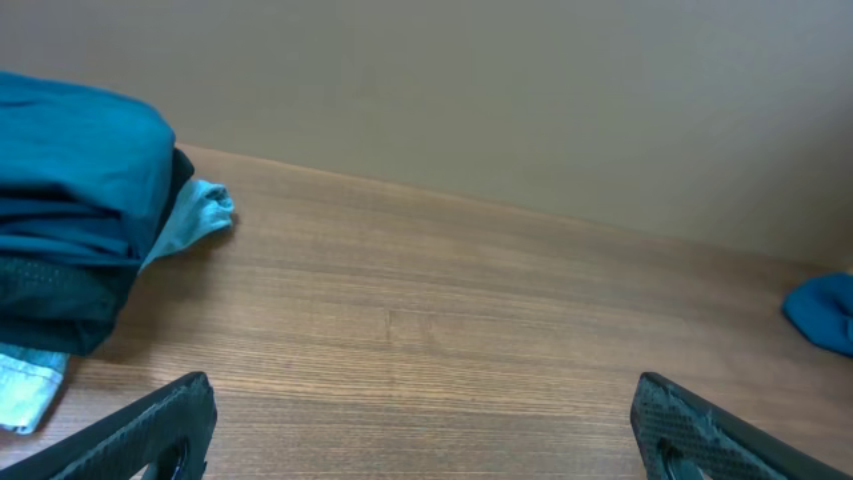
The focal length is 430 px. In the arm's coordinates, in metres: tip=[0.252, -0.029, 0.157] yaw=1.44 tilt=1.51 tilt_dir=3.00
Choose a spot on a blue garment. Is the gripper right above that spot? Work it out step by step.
Blue garment: at (31, 367)
Going straight down, the gripper lands: below the image
Gap right in the image ≈ -0.186 m
Gap up in the image ≈ 0.107 m
Image right, in the arm's axes = (cos(yaw), sin(yaw)) = (cos(1.44), sin(1.44)) = (0.130, 0.991)
Image up, in the arm's axes = (-sin(yaw), cos(yaw)) = (-0.991, 0.130)
Move = gap right · image right + gap up · image up = -0.186 · (0.130, 0.991) + 0.107 · (-0.991, 0.130) = (-0.130, -0.170) m
New position = tip + move = (0.252, -0.029) + (-0.130, -0.170) = (0.122, -0.199) m
Length of the move = √((-0.130)² + (-0.170)²) = 0.214 m
Lined up (within 0.02 m)? 0.214 ≥ 0.02, so no
